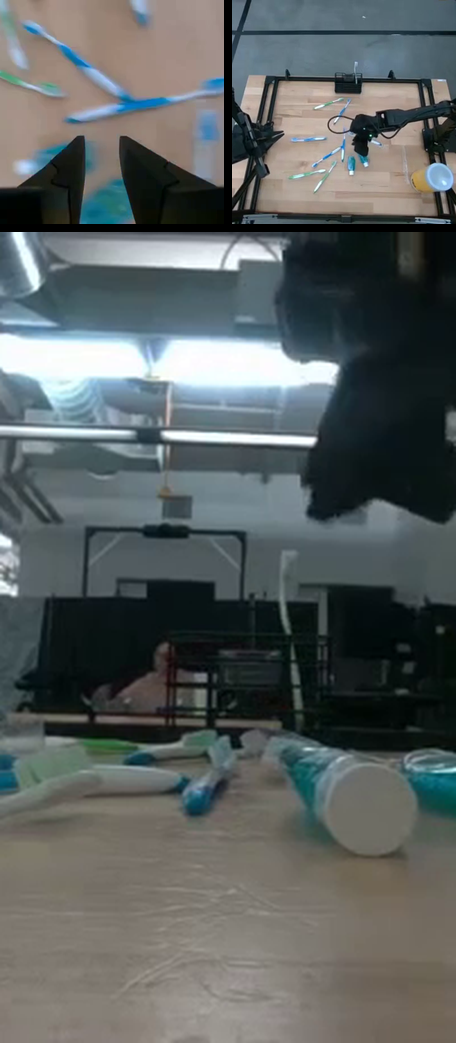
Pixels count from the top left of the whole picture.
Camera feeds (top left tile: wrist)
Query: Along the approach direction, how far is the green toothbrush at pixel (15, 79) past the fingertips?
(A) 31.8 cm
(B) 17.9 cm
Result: (B)
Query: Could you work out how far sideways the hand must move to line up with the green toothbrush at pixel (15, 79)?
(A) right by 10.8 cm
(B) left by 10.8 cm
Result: (B)
